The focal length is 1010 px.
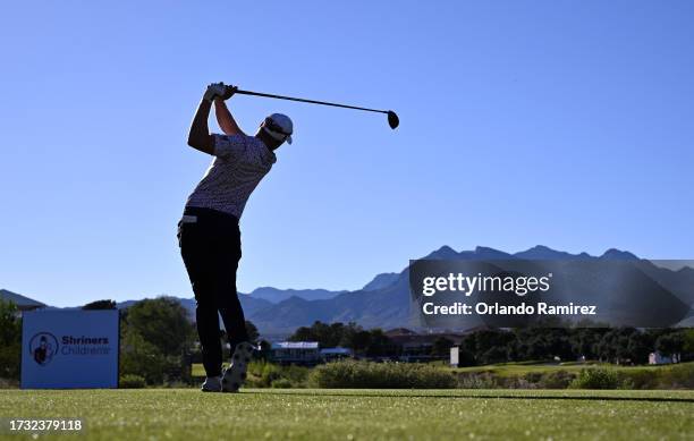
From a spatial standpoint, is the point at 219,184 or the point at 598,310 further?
the point at 598,310

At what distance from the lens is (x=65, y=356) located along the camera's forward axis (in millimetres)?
13992

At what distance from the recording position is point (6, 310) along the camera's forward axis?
30500 mm

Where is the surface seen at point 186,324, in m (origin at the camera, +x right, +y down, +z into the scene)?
(-9.80, 6.37, 61.41)

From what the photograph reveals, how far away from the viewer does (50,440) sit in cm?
353

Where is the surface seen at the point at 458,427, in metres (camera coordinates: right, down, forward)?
(0.45, 0.83, 4.03)

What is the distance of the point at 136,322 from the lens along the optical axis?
58.8 m

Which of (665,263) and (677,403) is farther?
(665,263)

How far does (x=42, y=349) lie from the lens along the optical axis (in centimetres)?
1403

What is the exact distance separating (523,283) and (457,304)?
206 centimetres

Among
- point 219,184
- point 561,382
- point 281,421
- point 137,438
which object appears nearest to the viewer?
point 137,438

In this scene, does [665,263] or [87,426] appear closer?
[87,426]

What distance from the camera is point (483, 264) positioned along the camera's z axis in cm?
2925

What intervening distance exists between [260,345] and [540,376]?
16641 mm

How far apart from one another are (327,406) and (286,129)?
3.20 meters

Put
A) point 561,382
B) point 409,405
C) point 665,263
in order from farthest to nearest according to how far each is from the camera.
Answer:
point 665,263 > point 561,382 > point 409,405

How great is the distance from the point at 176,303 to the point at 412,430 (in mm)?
63448

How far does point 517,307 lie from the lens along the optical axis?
27922mm

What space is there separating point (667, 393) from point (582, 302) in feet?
68.7

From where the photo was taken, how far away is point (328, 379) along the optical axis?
15016mm

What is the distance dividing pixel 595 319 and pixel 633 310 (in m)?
1.13

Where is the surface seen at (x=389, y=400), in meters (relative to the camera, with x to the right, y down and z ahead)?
(0.26, 1.10, 6.12)

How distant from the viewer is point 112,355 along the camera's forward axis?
14.1m
